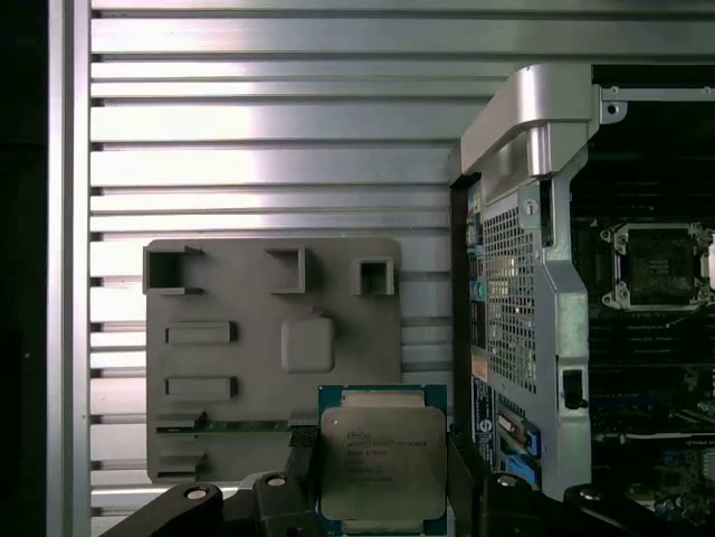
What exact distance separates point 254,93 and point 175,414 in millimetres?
287

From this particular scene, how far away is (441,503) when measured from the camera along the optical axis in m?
0.148

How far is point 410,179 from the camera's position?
0.397 metres

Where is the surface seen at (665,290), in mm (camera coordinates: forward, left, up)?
(377, -266, -15)

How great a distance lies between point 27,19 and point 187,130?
3.945 ft

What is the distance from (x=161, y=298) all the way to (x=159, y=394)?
82mm

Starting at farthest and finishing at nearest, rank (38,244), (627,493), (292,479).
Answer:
(38,244)
(627,493)
(292,479)

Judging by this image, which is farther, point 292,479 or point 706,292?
point 706,292

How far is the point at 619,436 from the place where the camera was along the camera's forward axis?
1.024 ft

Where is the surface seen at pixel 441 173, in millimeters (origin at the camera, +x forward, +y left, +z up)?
(397, -78, 89)

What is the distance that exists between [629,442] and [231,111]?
0.412 metres

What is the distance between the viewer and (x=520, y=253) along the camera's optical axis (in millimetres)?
269

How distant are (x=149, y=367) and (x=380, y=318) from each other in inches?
8.01

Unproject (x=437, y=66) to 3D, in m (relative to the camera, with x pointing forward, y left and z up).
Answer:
(0.400, -0.074, 0.187)

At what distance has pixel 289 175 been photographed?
0.394 m

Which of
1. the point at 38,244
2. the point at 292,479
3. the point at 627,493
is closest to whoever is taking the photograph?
the point at 292,479

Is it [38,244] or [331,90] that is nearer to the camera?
[331,90]

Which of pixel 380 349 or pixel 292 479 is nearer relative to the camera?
pixel 292 479

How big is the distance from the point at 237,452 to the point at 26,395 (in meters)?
1.163

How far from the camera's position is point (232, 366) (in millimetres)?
381

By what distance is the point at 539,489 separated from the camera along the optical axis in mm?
246

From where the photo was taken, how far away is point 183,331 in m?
0.371

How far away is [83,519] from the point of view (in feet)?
1.244
